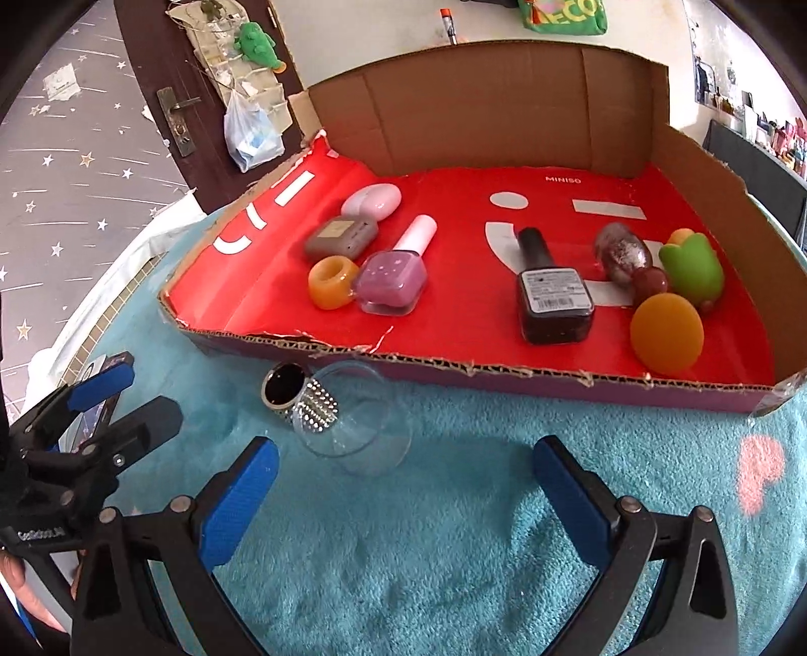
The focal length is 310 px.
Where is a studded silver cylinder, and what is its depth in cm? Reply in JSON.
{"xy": [290, 392], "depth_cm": 12.8}
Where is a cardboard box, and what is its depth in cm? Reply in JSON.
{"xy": [503, 103], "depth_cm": 20.9}
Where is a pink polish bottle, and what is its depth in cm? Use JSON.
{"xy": [388, 285], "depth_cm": 15.8}
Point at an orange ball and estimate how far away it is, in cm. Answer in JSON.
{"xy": [665, 326], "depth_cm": 9.7}
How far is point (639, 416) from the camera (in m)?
0.105
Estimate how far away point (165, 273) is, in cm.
36.5
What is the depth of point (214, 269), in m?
0.194
